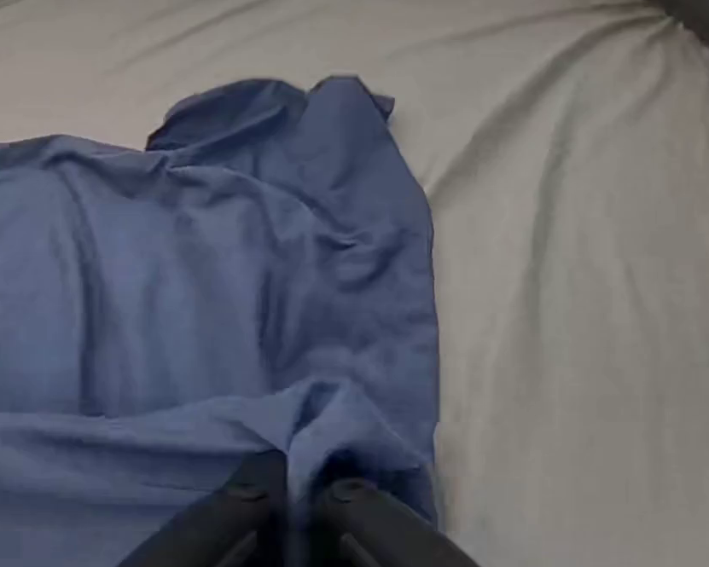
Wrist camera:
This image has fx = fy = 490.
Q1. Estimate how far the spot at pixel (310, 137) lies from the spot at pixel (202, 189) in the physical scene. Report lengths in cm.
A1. 9.3 centimetres.

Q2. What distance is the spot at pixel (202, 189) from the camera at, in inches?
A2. 12.1 inches.

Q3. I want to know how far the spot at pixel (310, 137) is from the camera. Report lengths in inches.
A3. 13.7 inches.

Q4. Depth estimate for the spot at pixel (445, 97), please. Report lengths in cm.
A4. 42.4 centimetres.

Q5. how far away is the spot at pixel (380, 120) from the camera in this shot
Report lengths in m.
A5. 0.363 metres.

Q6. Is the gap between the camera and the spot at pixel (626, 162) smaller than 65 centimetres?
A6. Yes.

